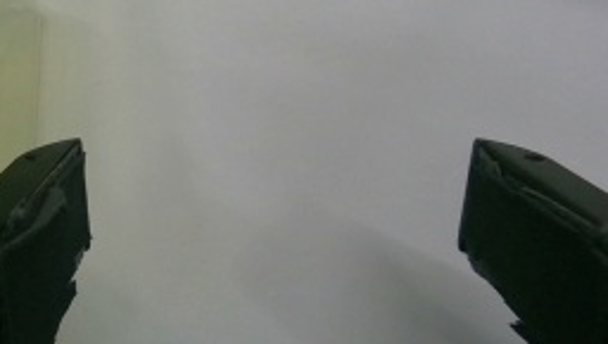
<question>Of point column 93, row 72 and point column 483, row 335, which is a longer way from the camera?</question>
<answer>point column 93, row 72</answer>
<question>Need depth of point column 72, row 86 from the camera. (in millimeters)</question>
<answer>171</answer>
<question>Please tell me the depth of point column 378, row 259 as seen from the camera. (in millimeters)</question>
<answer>134</answer>
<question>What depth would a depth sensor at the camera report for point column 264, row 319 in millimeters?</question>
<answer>129</answer>
